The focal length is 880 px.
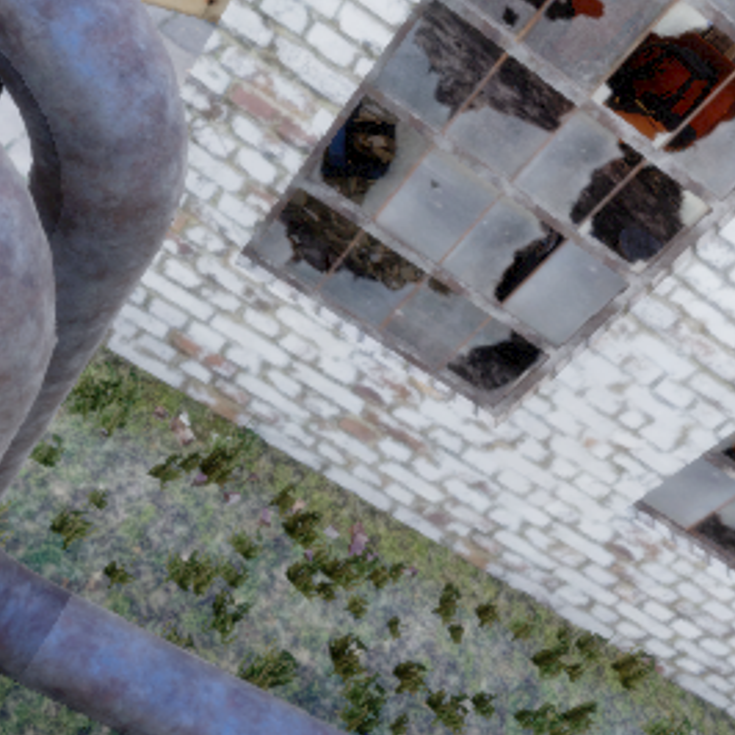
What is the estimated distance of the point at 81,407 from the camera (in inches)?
330

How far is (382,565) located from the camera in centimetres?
902

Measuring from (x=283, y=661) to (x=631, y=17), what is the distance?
49.9 feet

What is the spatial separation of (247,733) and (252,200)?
156 inches

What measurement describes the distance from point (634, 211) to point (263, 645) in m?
11.9

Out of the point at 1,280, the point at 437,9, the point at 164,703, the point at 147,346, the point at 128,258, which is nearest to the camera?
the point at 1,280

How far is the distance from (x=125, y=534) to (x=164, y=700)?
2167 millimetres

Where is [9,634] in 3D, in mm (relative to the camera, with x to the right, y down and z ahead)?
(-2126, 1561, 5901)

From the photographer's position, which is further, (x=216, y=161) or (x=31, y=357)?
(x=216, y=161)

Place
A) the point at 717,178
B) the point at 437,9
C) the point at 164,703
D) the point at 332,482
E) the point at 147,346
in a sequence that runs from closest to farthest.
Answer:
the point at 164,703 → the point at 147,346 → the point at 332,482 → the point at 437,9 → the point at 717,178

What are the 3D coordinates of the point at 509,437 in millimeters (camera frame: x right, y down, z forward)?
(1400, 633, 8542)

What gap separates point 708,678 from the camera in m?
10.3

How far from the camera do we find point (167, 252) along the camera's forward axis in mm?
8027

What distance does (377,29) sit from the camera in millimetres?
6181

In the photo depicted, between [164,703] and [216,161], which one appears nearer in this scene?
[164,703]

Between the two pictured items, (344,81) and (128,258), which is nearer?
(128,258)

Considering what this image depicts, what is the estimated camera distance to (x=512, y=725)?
8.99 meters

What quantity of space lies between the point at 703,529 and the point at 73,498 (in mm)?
8065

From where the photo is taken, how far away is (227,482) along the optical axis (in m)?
8.86

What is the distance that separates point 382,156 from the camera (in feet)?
39.1

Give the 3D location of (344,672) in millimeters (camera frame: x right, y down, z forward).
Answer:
(-152, 2630, 8290)

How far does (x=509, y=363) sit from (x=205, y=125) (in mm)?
5923

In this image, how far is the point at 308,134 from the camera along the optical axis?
689 centimetres
